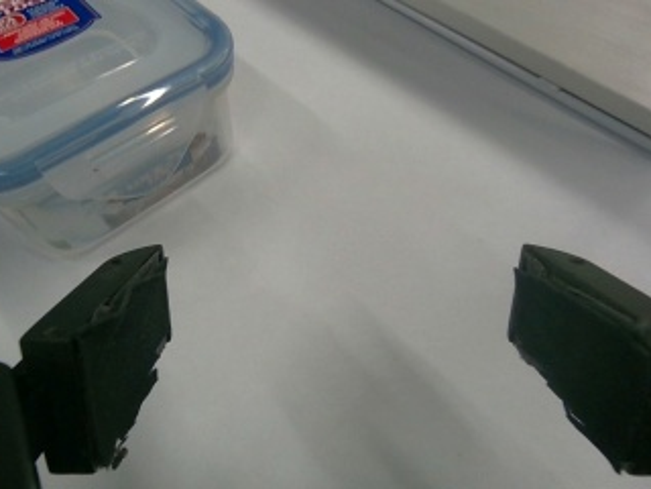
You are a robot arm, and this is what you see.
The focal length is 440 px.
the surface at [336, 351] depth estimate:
0.14 m
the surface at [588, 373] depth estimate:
0.08 m
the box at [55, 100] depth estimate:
0.12 m
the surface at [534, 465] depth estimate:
0.12 m
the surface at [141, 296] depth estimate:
0.08 m
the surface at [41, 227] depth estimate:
0.14 m
